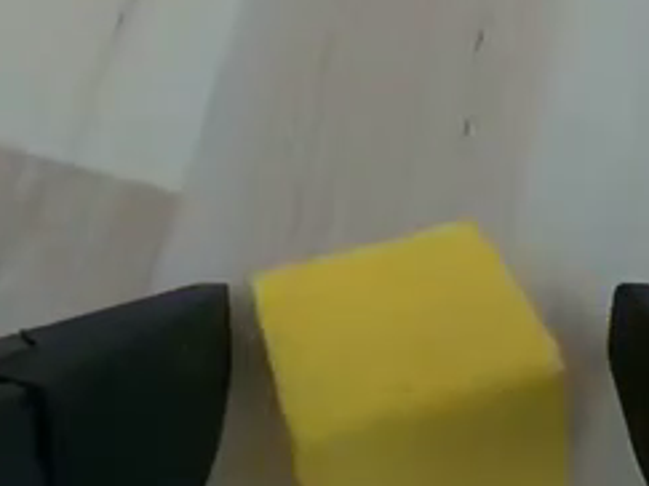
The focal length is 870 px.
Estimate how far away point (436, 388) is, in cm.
9.1
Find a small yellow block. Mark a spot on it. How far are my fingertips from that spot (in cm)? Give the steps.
Where the fingertips would meet: pixel (417, 327), depth ≈ 11.0 cm
Small yellow block: pixel (415, 356), depth ≈ 9.4 cm
Forward = object depth − fingertip depth = 9.4 − 11.0 = -1.6 cm
Right of the fingertips ≈ -0.2 cm
Down from the fingertips ≈ 0.1 cm
Distance = √(forward² + right² + down²) = √((-1.6)² + (-0.2)² + 0.1²) = 1.6 cm
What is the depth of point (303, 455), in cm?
9.0
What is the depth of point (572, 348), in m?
0.11
